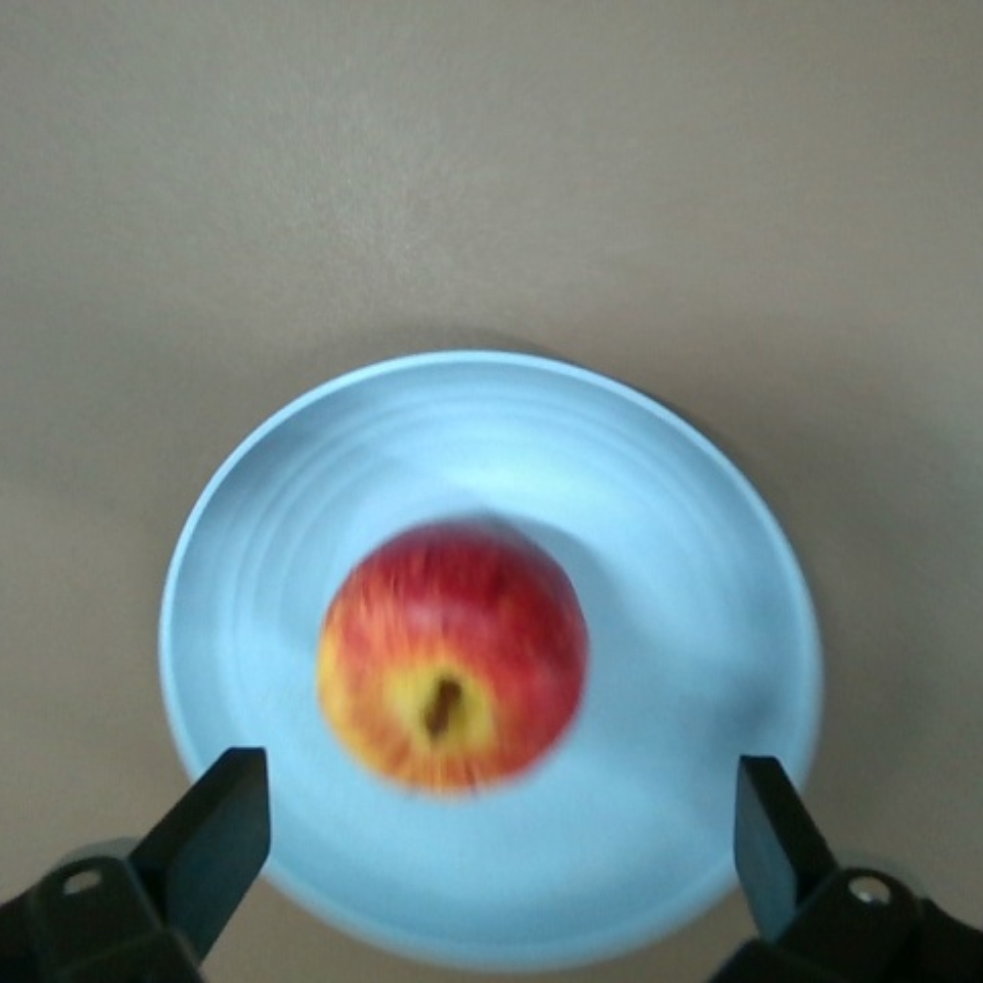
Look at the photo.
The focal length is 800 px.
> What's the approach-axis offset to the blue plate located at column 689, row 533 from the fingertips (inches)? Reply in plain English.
Ignoring sideways offset, the blue plate located at column 689, row 533 is ahead of the fingertips along the tool axis by 3.2 in.
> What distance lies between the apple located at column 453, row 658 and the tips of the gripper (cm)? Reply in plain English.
Right now, the apple located at column 453, row 658 is 4.4 cm from the gripper tips.
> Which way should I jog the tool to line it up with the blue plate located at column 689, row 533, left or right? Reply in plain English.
For alignment with the blue plate located at column 689, row 533, the direction of travel is right.
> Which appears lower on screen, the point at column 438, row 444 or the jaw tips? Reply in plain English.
The jaw tips are lower in the photo.
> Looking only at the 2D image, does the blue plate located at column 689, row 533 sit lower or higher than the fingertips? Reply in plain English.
In the 2D image, the blue plate located at column 689, row 533 appears higher than the fingertips.
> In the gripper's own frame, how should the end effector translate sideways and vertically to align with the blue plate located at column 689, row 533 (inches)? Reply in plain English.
The in-plane displacement from the gripper axis to the blue plate located at column 689, row 533 amounts to 2.0 in to the right and 1.8 in up.
